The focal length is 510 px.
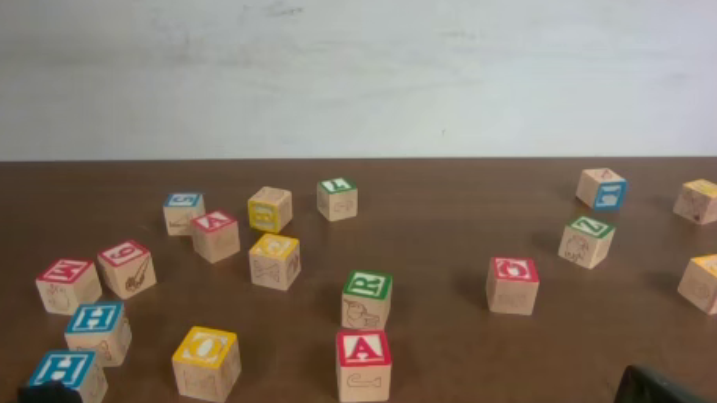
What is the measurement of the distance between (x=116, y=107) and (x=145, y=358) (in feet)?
1.201

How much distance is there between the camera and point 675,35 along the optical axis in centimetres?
58.6

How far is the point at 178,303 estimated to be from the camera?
0.373 meters

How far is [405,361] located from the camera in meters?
0.329

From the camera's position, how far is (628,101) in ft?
2.023

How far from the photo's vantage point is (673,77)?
1.993 ft

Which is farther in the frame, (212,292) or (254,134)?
(254,134)

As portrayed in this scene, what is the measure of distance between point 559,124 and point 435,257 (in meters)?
0.292

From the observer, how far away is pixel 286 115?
0.600 metres

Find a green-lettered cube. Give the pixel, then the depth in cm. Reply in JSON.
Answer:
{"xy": [367, 298], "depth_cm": 34.1}

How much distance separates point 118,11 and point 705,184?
2.047 ft

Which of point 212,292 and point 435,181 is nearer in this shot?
point 212,292

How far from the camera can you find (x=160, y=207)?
0.505 metres

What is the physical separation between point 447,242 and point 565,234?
9.8 centimetres

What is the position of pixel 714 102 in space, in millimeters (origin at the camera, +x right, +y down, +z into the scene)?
(419, -116, 624)

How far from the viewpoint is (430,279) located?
408 millimetres

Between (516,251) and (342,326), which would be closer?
(342,326)

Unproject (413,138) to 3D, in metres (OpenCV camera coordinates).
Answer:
(0.065, -0.075, 0.622)
